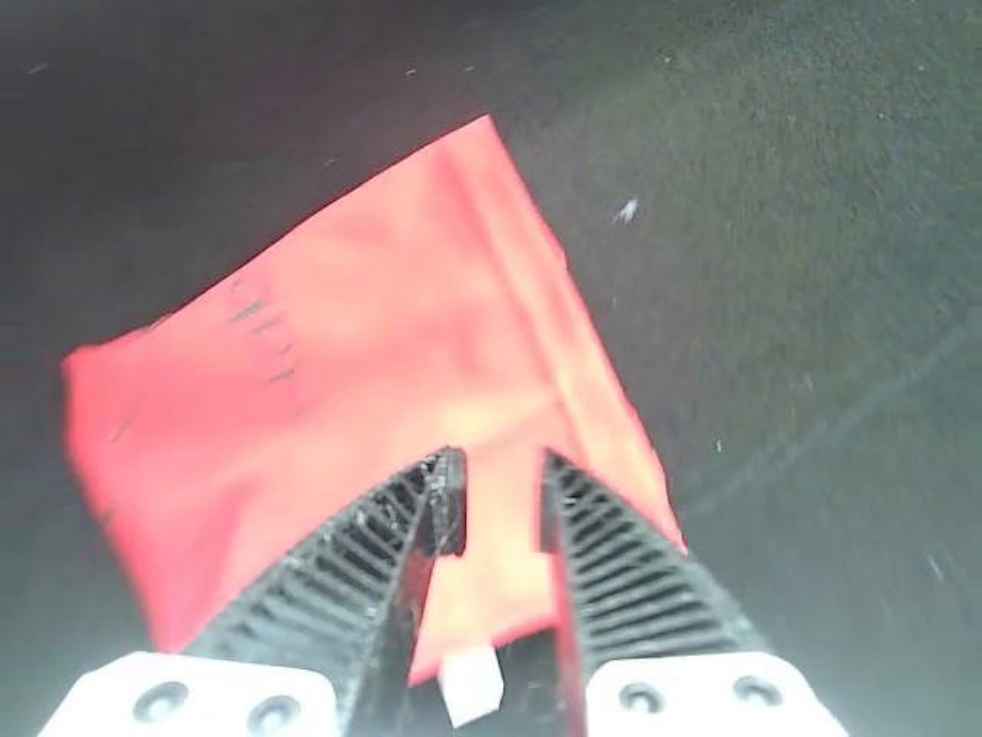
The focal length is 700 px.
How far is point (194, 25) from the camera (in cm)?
26.3
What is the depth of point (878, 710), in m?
0.217
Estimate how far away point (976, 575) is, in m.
0.222
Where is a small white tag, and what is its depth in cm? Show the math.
Pixel: (473, 684)
Edge pixels: (443, 694), (501, 675)
Size in pixels = sqrt((501 - 443)^2 + (694 - 675)^2) = 61 px
Actual size: about 1.8 cm
Depth = focal length * actual size / size in pixels = 700 * 1.8 / 61 = 20.7 cm
